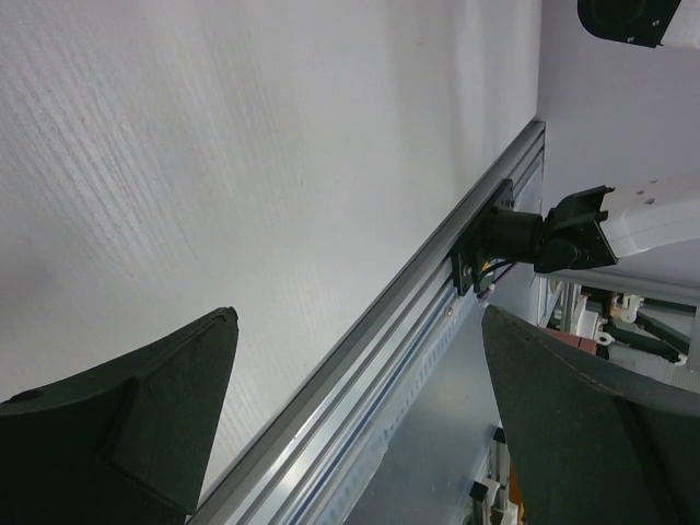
Operator: What's the depth to the point at [313, 277] in millimetres?
Robot: 282
Operator: Using depth, how far is the point at [426, 336] from the point at [70, 326] in millimetres?
Robot: 350
Operator: Looking at this photo, would you say the point at [70, 326] is nearer to the camera than the point at [592, 406]? (Y/N)
Robot: N
Operator: Can you tell how far the point at [222, 325] is from the camera in millimetres?
Robot: 134
Operator: For this image, is the camera closer to the point at [159, 363] or not, when compared with the point at [426, 336]? (Y/N)
Robot: Y
Operator: How far off is the point at [298, 20] from whoever took this picture in millimetres?
Robot: 230
